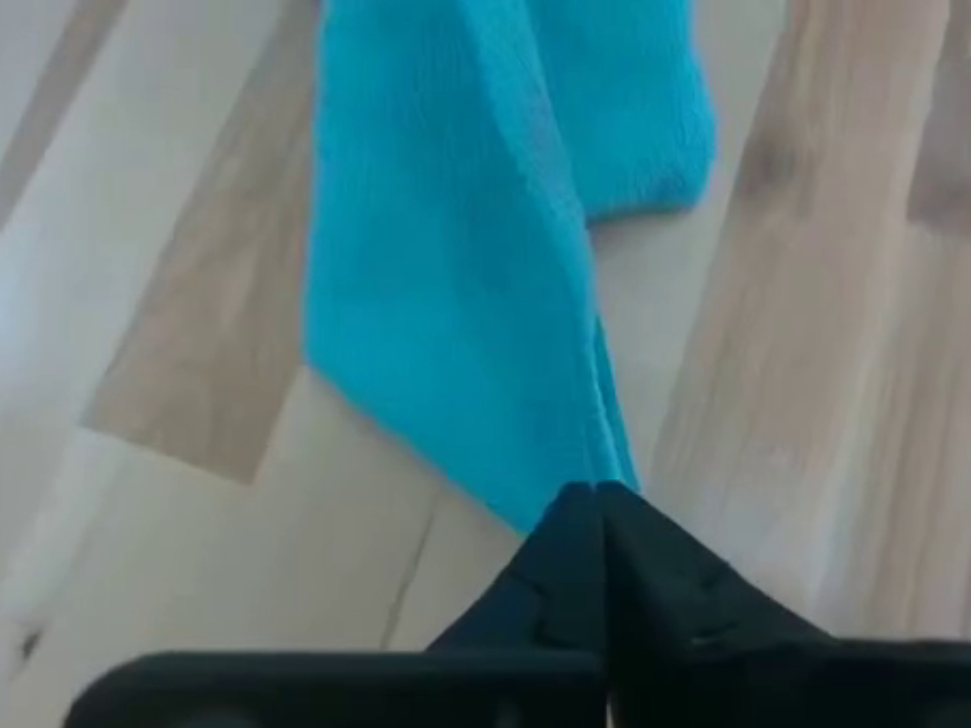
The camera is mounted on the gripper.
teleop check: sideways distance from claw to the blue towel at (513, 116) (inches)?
0.5 inches left.
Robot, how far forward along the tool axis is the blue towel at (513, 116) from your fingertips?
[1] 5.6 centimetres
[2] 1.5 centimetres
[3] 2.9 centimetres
1
